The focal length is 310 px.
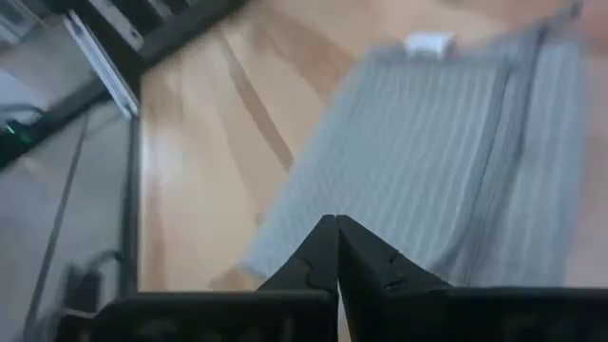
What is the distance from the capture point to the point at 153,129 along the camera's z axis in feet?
1.166

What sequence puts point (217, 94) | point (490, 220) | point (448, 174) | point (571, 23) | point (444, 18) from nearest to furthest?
1. point (490, 220)
2. point (448, 174)
3. point (571, 23)
4. point (444, 18)
5. point (217, 94)

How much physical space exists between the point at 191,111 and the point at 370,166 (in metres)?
0.231

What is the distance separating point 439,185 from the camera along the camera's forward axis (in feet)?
0.548

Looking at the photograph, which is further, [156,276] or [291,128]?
[291,128]

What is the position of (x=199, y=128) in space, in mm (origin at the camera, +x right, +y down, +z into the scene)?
(-107, -45, 312)

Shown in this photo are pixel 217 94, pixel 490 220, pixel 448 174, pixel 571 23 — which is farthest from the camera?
pixel 217 94

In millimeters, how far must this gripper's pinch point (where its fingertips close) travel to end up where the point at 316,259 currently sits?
39

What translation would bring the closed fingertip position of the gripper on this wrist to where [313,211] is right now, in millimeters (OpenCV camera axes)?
(-4, 6, 82)

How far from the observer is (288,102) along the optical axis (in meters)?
0.273

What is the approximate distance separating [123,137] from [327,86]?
0.271 meters

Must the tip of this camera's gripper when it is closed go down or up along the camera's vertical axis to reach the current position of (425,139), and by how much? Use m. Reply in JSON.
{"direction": "up", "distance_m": 0.039}

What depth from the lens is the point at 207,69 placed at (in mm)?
392

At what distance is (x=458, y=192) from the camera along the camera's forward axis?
0.160 m

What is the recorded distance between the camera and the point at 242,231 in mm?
207

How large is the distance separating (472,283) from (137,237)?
0.788 feet

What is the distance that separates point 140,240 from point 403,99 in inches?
9.08

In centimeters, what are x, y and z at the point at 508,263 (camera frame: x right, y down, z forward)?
(8.9, 4.0, 13.2)

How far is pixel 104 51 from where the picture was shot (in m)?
0.417

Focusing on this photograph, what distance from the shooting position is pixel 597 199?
0.133 meters

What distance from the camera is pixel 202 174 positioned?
0.864 feet

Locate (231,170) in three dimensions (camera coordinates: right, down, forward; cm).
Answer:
(-5.9, -0.2, 25.0)

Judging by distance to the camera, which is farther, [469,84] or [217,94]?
[217,94]

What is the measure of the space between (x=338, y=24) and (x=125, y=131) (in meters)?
0.287

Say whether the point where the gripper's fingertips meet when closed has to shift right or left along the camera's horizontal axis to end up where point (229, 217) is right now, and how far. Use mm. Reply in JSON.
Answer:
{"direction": "left", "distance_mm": 64}

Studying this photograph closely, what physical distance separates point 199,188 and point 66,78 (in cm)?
44.2

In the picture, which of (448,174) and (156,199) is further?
(156,199)
